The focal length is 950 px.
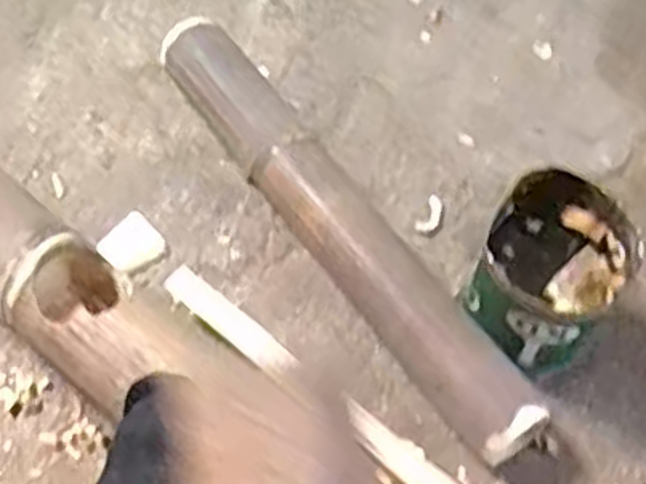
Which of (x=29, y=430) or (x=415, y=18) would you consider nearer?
(x=29, y=430)

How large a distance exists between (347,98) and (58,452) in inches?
14.48

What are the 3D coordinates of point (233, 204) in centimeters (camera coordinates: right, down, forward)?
(-7.2, -3.0, 75.9)

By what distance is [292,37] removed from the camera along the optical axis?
84.3cm

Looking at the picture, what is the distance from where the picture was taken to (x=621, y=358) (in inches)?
27.21

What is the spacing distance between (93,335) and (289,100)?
0.293m

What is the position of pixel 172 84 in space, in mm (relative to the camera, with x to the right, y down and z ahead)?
(-130, -136, 818)

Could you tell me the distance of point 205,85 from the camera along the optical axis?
0.773 meters

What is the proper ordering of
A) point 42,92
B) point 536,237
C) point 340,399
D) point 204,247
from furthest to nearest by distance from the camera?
point 42,92 > point 204,247 > point 536,237 > point 340,399

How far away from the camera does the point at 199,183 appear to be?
76.9cm

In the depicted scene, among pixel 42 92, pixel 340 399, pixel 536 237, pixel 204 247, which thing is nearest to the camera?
pixel 340 399

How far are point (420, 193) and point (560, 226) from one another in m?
0.150

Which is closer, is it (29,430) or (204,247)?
(29,430)

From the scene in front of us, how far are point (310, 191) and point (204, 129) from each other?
0.480 ft

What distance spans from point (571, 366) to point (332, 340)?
0.172m

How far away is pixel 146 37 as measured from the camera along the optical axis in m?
0.845

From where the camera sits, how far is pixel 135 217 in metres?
0.757

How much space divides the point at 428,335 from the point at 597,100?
285 millimetres

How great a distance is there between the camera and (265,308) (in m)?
0.720

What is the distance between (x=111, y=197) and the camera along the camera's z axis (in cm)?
76.7

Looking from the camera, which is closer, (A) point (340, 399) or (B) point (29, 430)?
(A) point (340, 399)

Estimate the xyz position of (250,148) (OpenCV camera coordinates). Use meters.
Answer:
(-0.058, -0.075, 0.760)

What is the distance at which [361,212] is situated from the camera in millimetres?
666
